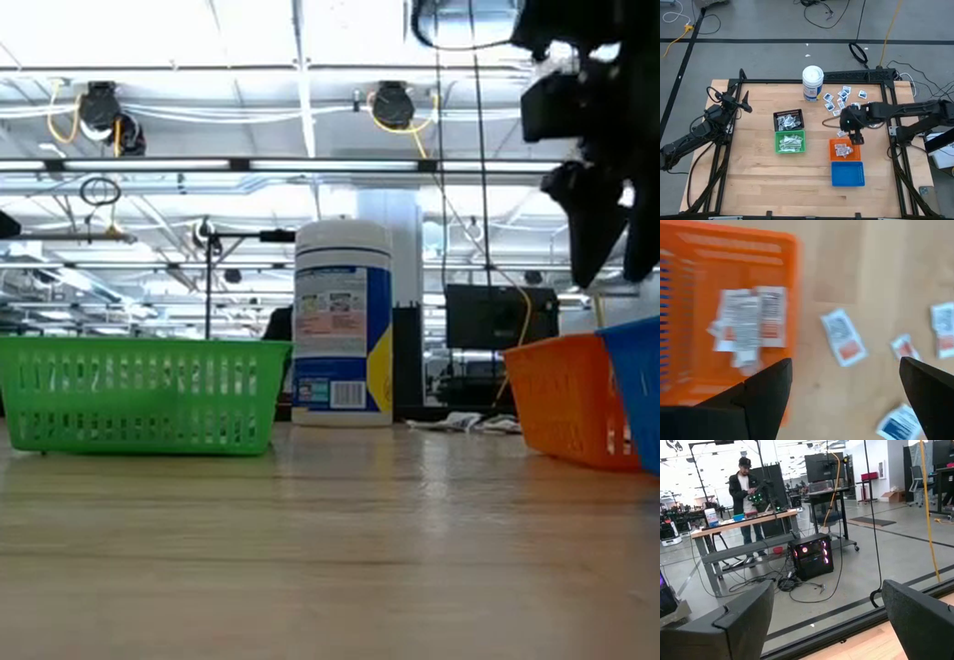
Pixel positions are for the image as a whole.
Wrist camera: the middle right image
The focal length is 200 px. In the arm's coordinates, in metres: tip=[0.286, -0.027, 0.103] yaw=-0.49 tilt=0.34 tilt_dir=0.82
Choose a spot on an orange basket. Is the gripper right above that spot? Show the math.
Orange basket: at (690, 269)
Going straight down, the gripper lands at: (826, 345)
Gap right in the picture ≈ -0.132 m
Gap up in the picture ≈ 0.075 m
Picture right, in the arm's axes = (cos(yaw), sin(yaw)) = (cos(-0.49), sin(-0.49)) = (0.882, -0.471)
Picture up, in the arm's axes = (-sin(yaw), cos(yaw)) = (0.471, 0.882)
Move = gap right × picture right + gap up × picture up = -0.132 × (0.882, -0.471) + 0.075 × (0.471, 0.882) = (-0.081, 0.128) m
New position = tip + move = (0.286, -0.027) + (-0.081, 0.128) = (0.205, 0.101) m
Length of the move = √((-0.081)² + 0.128²) = 0.151 m
Lined up (within 0.02 m)? 0.151 ≥ 0.02, so no
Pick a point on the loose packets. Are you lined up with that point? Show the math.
Loose packets: at (842, 336)
Going straight down, the gripper lands at: (826, 345)
Gap right in the picture ≈ 0.019 m
Gap up in the picture ≈ 0.010 m
Picture right, in the arm's axes = (cos(yaw), sin(yaw)) = (cos(-0.49), sin(-0.49)) = (0.882, -0.471)
Picture up, in the arm's axes = (-sin(yaw), cos(yaw)) = (0.471, 0.882)
Move = gap right × picture right + gap up × picture up = 0.019 × (0.882, -0.471) + 0.010 × (0.471, 0.882) = (0.021, 0.000) m
New position = tip + move = (0.286, -0.027) + (0.021, 0.000) = (0.307, -0.027) m
Length of the move = √(0.021² + 0.000²) = 0.021 m
Lined up (within 0.02 m)? 0.021 ≥ 0.02, so no
